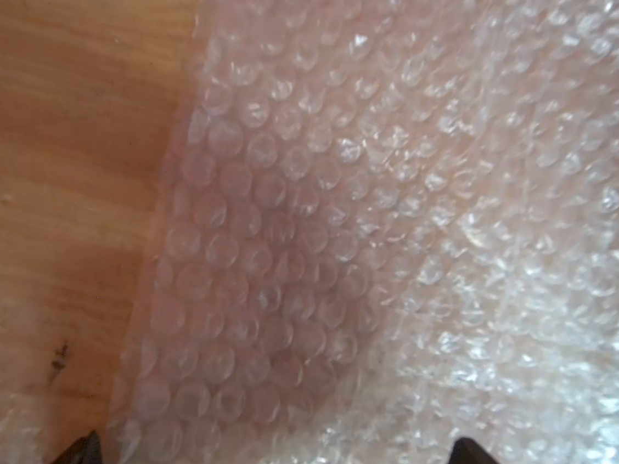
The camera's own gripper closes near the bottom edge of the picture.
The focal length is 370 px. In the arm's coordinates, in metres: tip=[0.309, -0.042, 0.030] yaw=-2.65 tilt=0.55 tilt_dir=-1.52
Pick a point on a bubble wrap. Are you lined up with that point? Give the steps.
Bubble wrap: at (478, 225)
Where the gripper would land: (266, 434)
Gap right in the image ≈ 0.063 m
Gap up in the image ≈ 0.057 m
Image right, in the arm's axes = (cos(yaw), sin(yaw)) = (cos(-2.65), sin(-2.65)) = (-0.882, -0.472)
Image up, in the arm's axes = (-sin(yaw), cos(yaw)) = (0.472, -0.882)
Move = gap right · image right + gap up · image up = 0.063 · (-0.882, -0.472) + 0.057 · (0.472, -0.882) = (-0.029, -0.080) m
Goal = tip + move = (0.309, -0.042) + (-0.029, -0.080) = (0.280, -0.122) m
Length of the move = √((-0.029)² + (-0.080)²) = 0.085 m
Lined up (within 0.02 m)? 0.085 ≥ 0.02, so no
